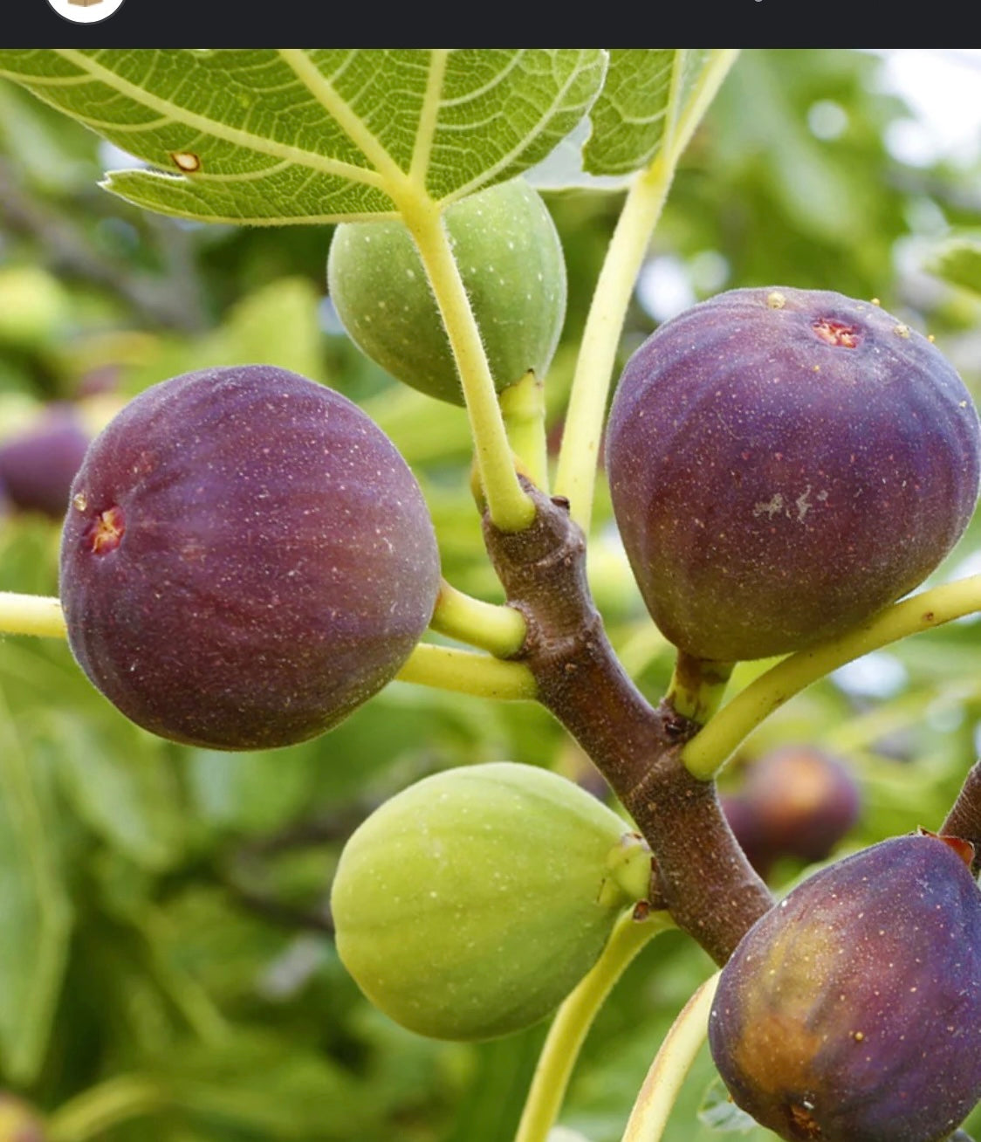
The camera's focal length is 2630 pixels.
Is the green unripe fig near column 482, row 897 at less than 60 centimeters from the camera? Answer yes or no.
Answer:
Yes.
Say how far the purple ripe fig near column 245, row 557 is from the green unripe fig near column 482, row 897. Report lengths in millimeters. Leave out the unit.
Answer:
82
